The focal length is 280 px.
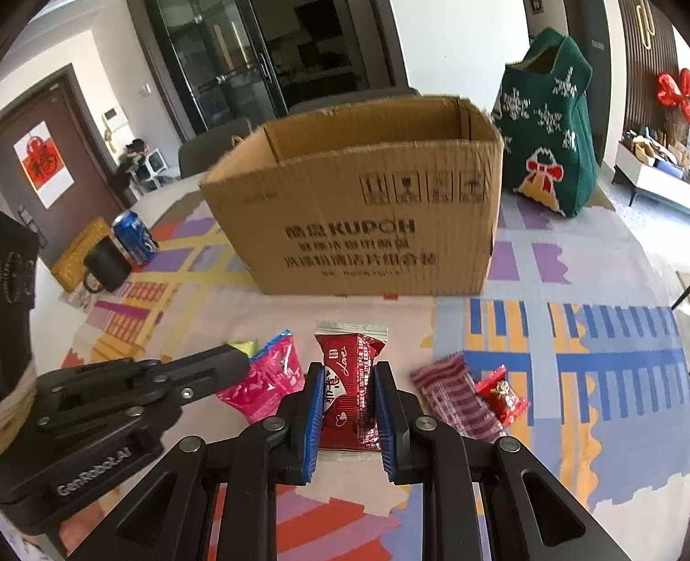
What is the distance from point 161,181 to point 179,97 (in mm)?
656

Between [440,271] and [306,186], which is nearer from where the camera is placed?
[306,186]

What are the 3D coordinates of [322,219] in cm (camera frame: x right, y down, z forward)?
(-1.7, -4.5, 20.5)

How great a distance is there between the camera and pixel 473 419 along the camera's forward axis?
161 millimetres

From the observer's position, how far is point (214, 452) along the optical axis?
6.6 centimetres

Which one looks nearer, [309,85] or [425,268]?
[425,268]

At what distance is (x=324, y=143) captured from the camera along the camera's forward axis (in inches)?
11.67

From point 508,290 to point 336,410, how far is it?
0.212 meters

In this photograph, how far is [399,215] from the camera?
0.619 ft

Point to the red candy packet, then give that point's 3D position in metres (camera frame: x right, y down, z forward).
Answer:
[349, 386], at (0.002, 0.043, 0.109)

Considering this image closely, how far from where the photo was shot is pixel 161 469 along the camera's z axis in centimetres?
5.0

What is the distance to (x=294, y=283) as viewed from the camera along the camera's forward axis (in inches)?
10.87

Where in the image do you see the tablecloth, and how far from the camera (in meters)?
(572, 300), 0.206 meters

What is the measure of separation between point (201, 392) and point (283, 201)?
14.2 centimetres

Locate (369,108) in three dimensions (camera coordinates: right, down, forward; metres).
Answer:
(0.025, -0.182, 0.255)

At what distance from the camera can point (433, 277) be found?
0.230 meters

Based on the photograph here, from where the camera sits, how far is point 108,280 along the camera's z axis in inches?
16.78

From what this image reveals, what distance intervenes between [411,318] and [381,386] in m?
0.154

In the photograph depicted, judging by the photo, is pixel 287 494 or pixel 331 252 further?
pixel 331 252

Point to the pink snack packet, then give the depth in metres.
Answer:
(267,382), 0.160 metres
